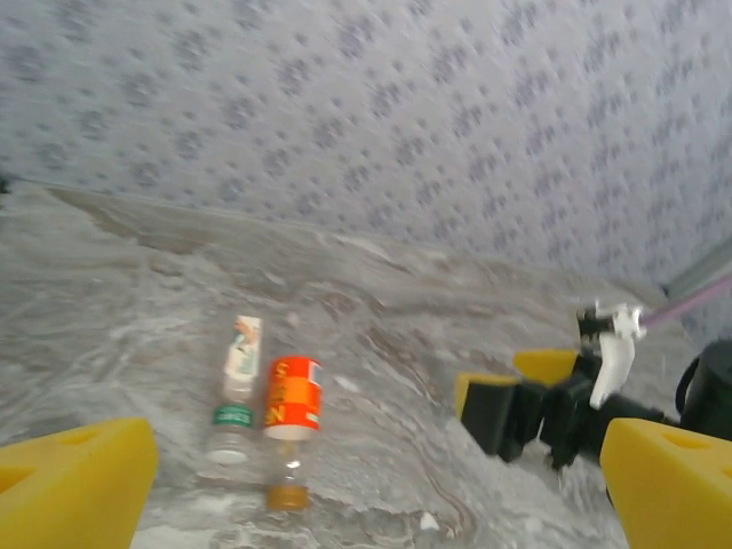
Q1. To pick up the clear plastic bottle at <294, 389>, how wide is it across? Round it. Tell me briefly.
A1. 0.05 meters or so.

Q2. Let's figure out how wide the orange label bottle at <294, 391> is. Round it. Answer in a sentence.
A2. My estimate is 0.05 meters.

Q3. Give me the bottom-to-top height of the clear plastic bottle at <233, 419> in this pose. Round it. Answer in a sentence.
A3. I'd say 0.06 meters.

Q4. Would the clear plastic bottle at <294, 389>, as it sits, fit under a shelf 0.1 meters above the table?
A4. yes

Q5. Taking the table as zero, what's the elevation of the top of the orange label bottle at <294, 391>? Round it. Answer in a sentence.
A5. Its top is 0.06 meters up.

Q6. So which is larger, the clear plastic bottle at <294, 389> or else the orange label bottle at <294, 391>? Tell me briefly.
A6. The clear plastic bottle, at its longest.

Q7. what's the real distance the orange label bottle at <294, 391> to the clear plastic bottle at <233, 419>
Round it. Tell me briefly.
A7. Close to 0.07 meters.

